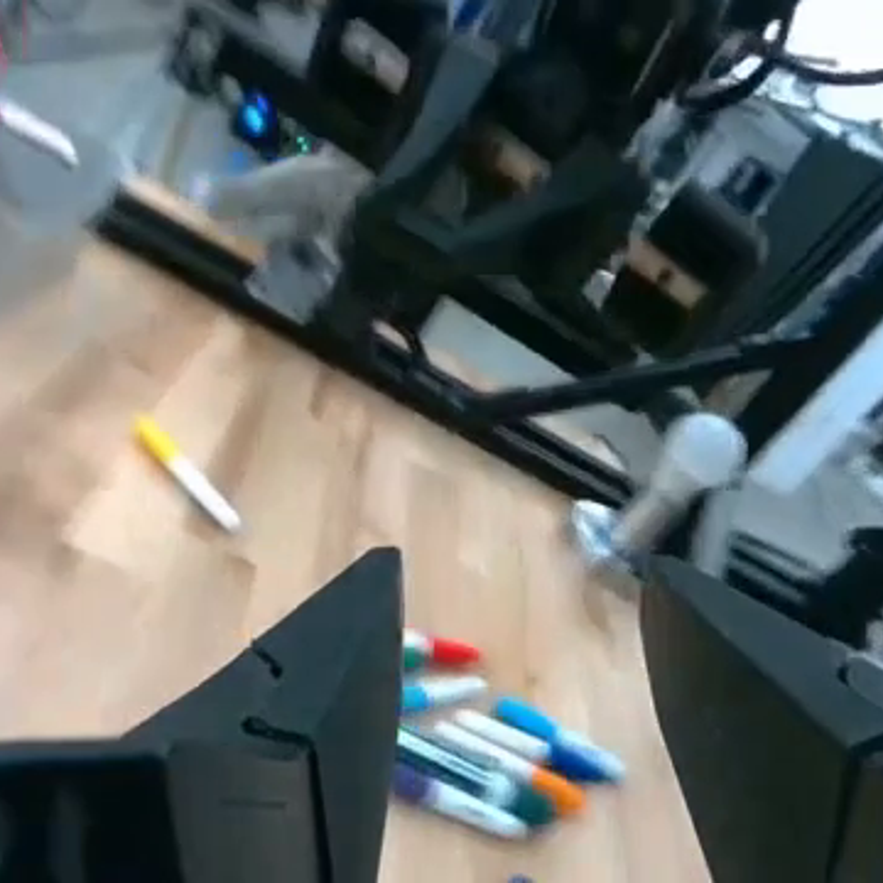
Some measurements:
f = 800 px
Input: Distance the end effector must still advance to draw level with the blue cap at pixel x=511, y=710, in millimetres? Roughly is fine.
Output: 262 millimeters
